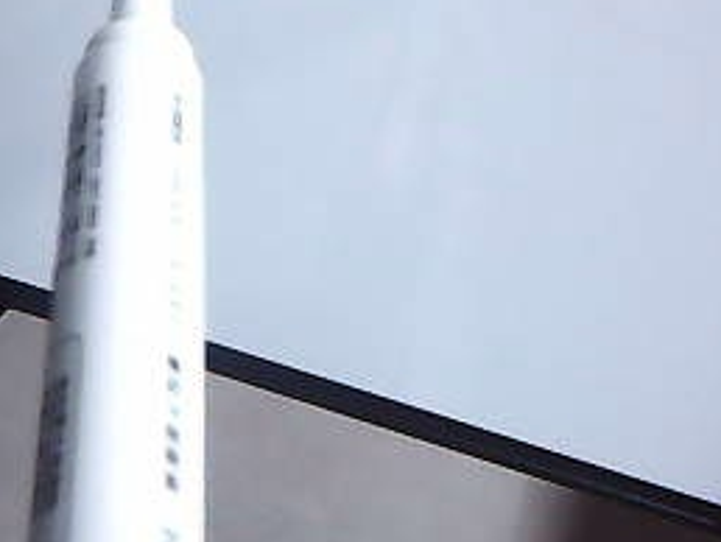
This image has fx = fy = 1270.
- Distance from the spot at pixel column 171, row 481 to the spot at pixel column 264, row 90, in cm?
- ~34.9 centimeters
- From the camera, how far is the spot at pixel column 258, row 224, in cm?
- ~48.2 centimeters
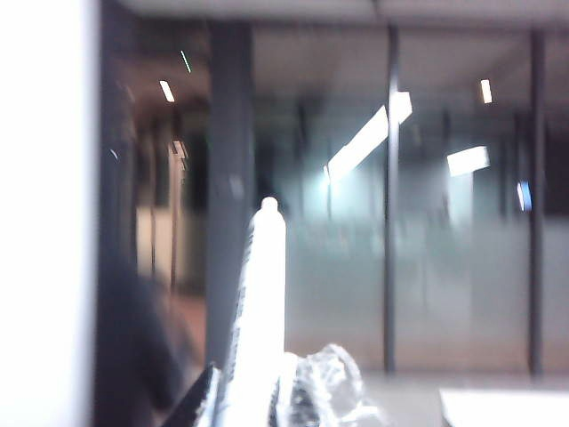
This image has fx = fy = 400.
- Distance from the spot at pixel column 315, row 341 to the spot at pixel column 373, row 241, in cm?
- ~85.9 centimeters
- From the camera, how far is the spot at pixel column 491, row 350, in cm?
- ~303.9 centimeters
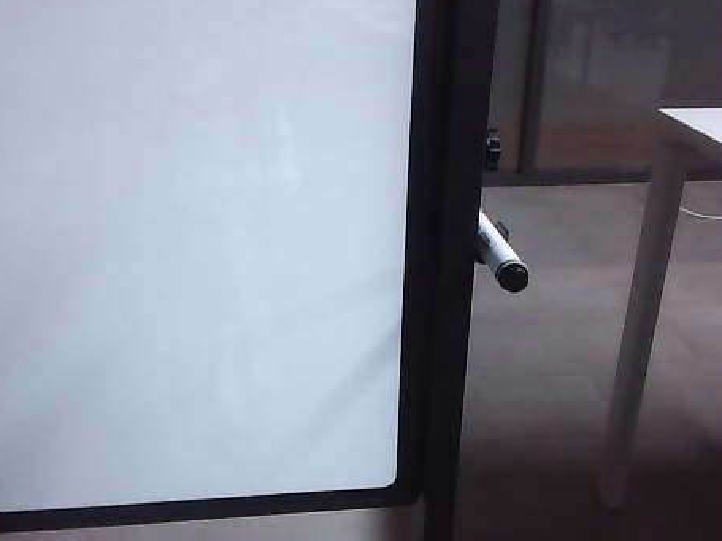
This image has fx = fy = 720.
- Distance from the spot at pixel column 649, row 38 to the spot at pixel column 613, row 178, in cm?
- ~60.3 centimeters
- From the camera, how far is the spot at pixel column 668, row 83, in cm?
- ~324.0 centimeters
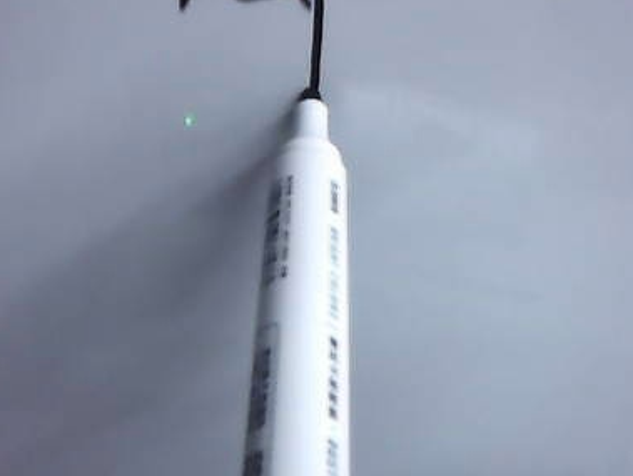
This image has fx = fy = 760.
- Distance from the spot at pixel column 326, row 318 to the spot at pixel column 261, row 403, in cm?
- ~1.9 centimeters
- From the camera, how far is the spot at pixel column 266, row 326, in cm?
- ~11.9 centimeters
